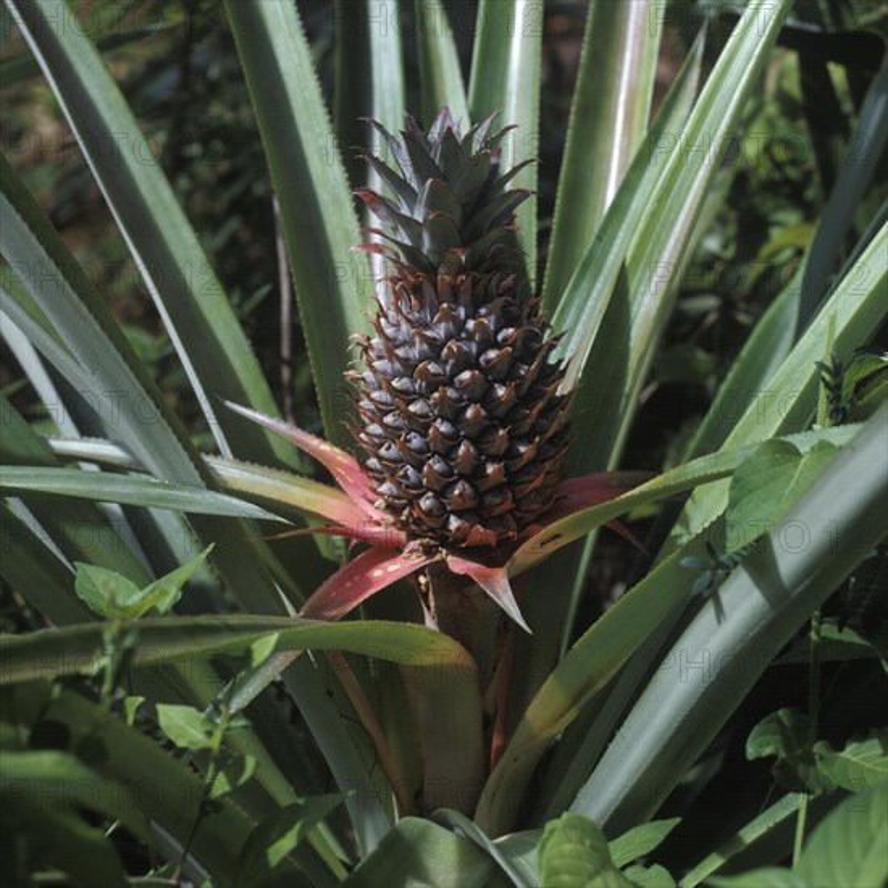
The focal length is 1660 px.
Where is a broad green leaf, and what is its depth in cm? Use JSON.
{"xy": [664, 491], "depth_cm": 77.6}
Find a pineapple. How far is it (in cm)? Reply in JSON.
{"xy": [456, 347], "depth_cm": 83.9}
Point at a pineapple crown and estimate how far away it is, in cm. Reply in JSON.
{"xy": [446, 199], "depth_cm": 85.0}
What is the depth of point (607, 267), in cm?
95.5
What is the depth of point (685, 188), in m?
0.94
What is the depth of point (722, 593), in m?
0.73
